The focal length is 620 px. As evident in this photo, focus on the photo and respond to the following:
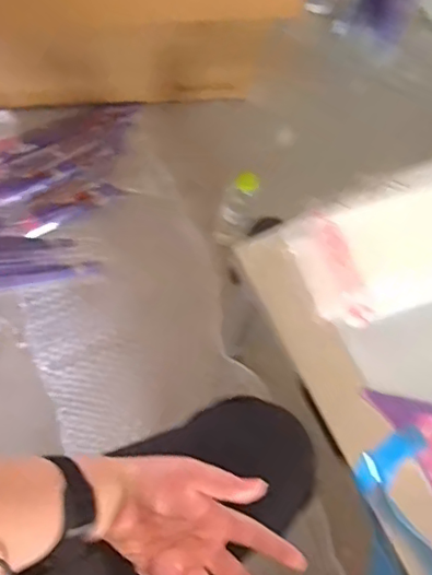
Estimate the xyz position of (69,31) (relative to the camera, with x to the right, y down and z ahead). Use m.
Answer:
(-0.266, -0.467, 1.069)

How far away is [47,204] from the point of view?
1.13m

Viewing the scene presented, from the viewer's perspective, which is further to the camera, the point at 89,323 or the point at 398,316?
the point at 89,323

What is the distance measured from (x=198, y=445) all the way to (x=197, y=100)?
832 millimetres

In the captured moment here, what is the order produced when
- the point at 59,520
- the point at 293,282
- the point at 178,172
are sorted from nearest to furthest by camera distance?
the point at 59,520 < the point at 293,282 < the point at 178,172

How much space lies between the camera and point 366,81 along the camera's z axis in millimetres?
1329

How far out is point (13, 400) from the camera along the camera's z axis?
1031 millimetres

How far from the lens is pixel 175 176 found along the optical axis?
1.21m

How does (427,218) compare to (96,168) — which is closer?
(427,218)

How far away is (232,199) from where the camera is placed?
1039mm

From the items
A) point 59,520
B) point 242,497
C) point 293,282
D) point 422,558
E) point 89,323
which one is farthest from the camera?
point 89,323

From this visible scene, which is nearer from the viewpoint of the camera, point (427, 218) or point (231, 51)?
point (427, 218)

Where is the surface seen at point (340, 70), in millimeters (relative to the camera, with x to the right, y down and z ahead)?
(265, -468, 1339)

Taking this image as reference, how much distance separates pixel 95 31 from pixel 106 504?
89.6 cm

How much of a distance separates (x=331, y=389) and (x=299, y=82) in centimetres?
91.8

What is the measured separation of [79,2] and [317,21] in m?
0.54

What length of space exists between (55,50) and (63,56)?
0.071 ft

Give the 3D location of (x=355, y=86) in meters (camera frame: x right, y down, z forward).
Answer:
(0.297, -0.433, 1.343)

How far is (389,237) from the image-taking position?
70.0 cm

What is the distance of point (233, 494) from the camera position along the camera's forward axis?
49.8cm

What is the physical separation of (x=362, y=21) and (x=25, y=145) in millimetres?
735

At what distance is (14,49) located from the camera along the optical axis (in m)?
1.06

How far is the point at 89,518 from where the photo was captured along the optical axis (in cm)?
45.6
